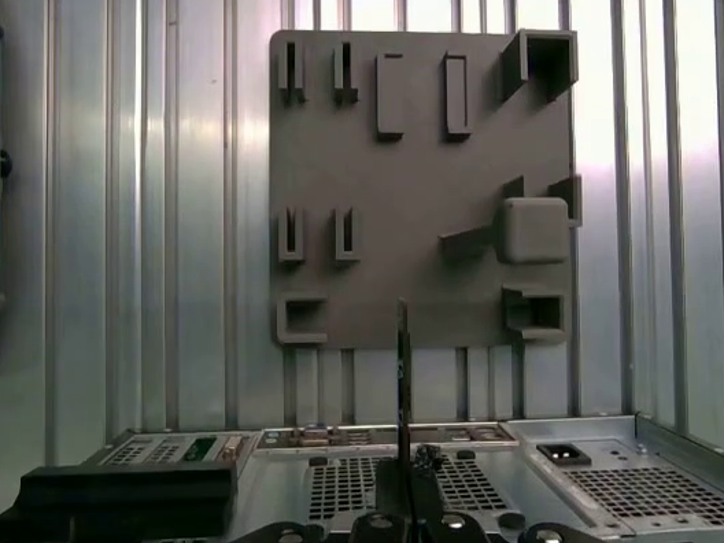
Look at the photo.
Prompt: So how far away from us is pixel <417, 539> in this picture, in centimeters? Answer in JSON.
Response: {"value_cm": 11.9}

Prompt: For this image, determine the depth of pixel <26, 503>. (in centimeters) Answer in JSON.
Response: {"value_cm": 22.1}

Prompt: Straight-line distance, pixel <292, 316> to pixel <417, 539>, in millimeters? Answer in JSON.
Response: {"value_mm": 234}

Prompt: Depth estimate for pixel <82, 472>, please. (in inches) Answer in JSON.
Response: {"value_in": 9.2}

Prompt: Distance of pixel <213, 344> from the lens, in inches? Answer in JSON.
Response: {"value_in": 14.4}

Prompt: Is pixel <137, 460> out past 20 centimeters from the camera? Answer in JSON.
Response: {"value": true}

